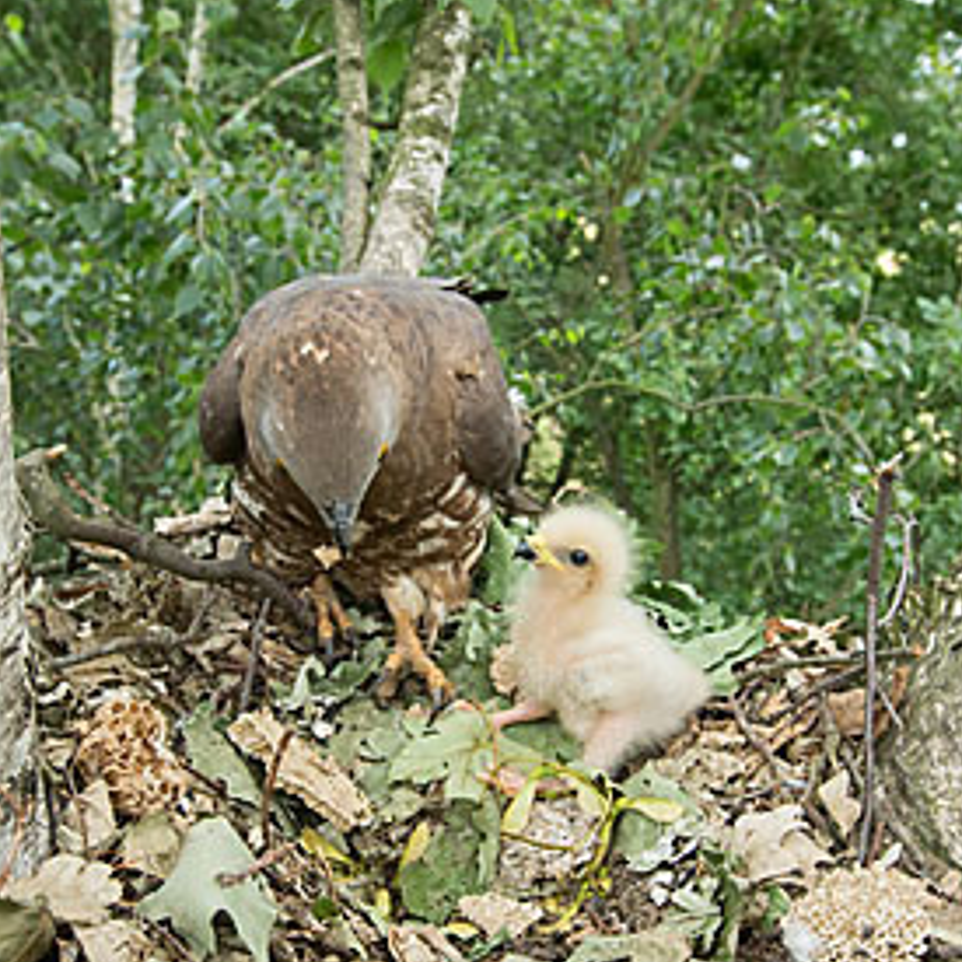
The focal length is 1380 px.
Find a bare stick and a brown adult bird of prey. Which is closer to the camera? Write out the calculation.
Bare stick: at (872, 666), depth ≈ 86.0 cm
Brown adult bird of prey: at (369, 449), depth ≈ 103.2 cm
Compare the depths: 86.0 < 103.2
Closer to the camera: bare stick
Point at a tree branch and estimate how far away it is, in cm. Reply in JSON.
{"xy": [141, 540], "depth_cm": 94.5}
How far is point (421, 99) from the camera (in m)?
1.308
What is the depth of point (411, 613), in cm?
112.9
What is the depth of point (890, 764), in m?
0.857
